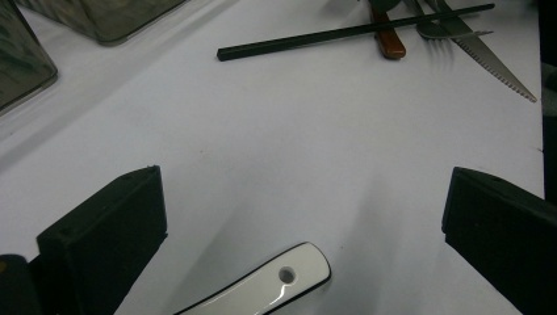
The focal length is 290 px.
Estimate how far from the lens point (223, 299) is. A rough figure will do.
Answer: 96mm.
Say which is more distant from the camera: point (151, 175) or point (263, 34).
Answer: Point (263, 34).
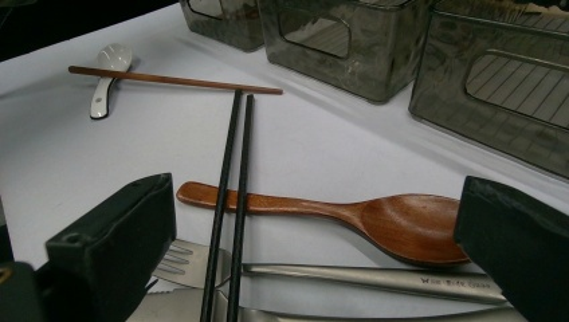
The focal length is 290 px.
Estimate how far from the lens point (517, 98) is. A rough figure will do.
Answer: 219mm.
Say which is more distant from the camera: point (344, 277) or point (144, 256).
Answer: Point (344, 277).
